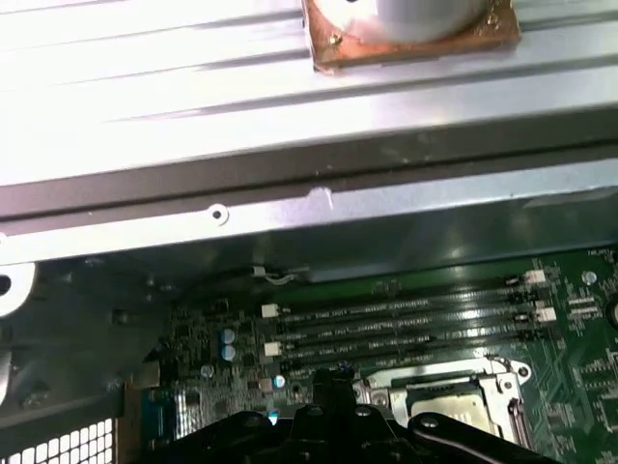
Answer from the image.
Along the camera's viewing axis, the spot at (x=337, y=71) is 11.4 in out.
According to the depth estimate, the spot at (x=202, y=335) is 8.9 in from the camera.
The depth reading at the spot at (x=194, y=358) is 8.8 in.
